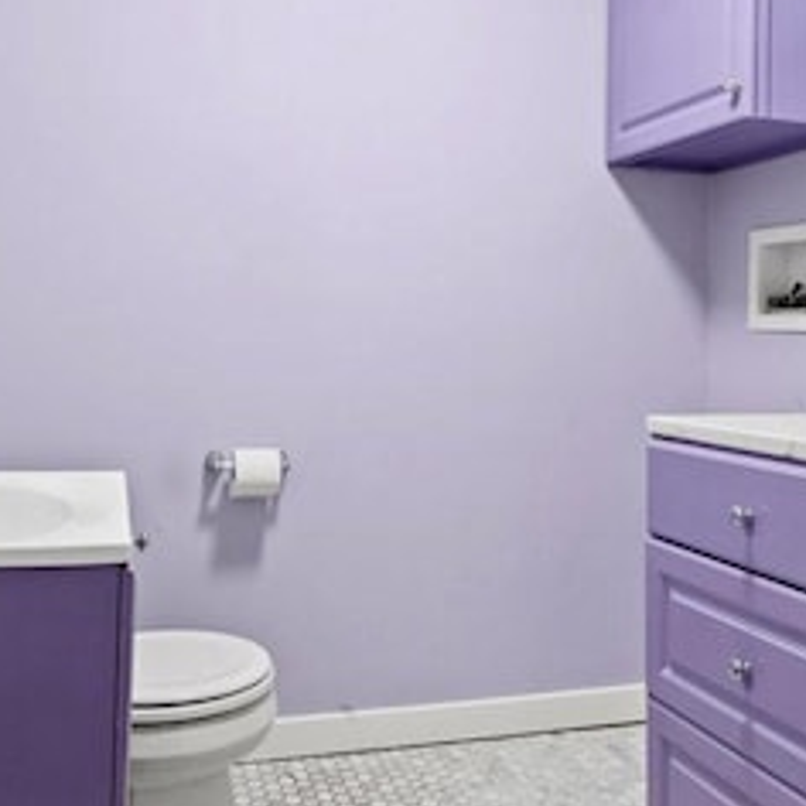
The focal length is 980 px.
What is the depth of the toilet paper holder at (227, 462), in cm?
224.2
